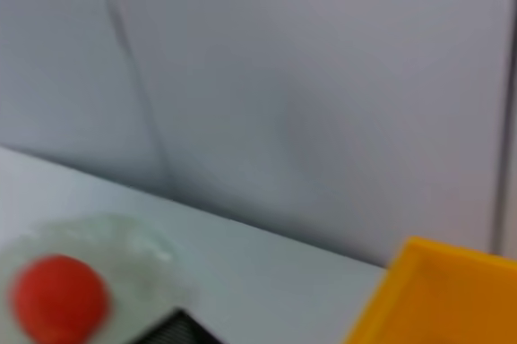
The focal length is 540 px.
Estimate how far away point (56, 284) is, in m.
0.479
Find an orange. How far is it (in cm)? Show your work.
Pixel: (60, 304)
Edges: (25, 268), (91, 334)
Apparent span = sqrt((91 - 25)**2 + (334 - 268)**2) = 93 px
Physical span ~ 8.5 cm
Depth = focal length * physical span / apparent span = 540 * 8.5 / 93 = 49.4 cm
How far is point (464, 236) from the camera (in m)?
0.455
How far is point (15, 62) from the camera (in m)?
0.727
